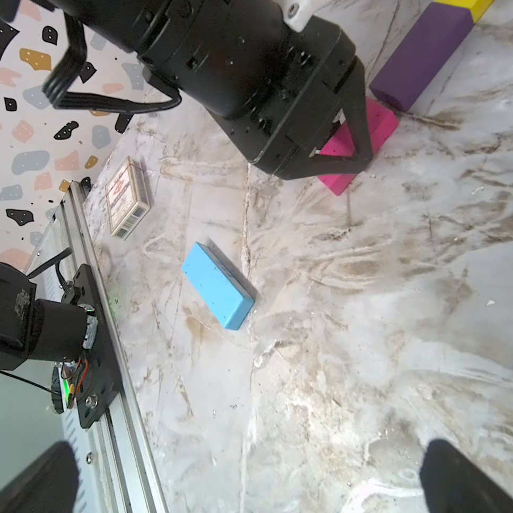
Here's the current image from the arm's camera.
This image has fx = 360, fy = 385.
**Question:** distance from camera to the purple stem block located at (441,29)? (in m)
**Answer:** 0.22

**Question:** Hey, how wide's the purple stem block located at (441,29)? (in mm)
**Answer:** 32

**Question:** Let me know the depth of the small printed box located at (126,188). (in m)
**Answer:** 0.45

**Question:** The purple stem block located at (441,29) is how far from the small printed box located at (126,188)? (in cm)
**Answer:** 36

